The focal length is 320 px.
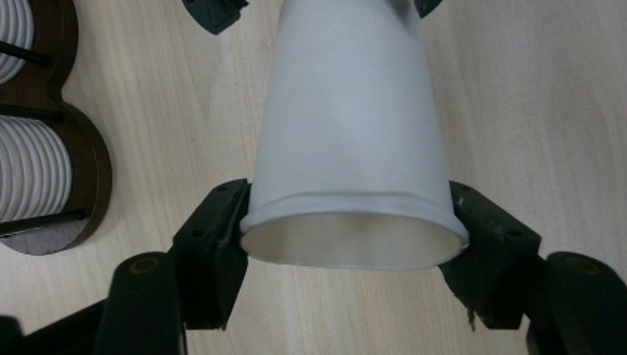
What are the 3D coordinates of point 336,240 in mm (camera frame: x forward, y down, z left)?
(95, 19, -7)

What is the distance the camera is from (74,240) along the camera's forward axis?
0.210m

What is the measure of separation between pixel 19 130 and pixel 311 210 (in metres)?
0.214

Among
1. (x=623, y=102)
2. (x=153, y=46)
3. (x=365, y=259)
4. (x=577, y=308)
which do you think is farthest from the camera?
(x=153, y=46)

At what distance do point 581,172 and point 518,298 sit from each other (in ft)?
0.464

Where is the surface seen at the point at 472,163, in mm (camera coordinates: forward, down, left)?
(176, -7, -88)

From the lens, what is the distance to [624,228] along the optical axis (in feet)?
0.535

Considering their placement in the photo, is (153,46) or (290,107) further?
(153,46)

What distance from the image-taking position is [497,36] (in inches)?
6.76

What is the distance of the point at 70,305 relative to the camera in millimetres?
227

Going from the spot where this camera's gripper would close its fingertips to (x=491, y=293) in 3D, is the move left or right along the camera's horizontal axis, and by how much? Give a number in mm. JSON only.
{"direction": "right", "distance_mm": 28}

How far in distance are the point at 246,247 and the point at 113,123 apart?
7.28 inches

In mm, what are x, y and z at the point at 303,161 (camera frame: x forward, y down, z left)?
(65, -3, 2)

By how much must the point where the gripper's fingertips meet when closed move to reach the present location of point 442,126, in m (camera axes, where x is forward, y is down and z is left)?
(0.066, -0.035, -0.063)

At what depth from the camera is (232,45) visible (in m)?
0.196

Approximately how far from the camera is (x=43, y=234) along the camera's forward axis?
0.697 feet

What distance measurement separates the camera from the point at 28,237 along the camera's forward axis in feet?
0.705

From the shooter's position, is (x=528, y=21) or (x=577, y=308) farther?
(x=528, y=21)

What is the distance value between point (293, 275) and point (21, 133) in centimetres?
18.0

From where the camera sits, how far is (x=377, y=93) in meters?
0.069

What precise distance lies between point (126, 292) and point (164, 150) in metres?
0.166

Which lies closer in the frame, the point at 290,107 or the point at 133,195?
the point at 290,107

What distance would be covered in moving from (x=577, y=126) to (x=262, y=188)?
18.0cm

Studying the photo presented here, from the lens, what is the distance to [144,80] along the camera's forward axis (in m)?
0.208

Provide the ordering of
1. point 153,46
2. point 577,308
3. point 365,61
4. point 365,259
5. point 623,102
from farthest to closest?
point 153,46 → point 623,102 → point 365,259 → point 365,61 → point 577,308

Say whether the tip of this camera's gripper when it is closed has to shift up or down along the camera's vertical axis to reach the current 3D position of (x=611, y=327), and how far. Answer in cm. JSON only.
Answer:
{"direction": "down", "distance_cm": 1.6}

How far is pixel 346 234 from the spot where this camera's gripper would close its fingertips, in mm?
20
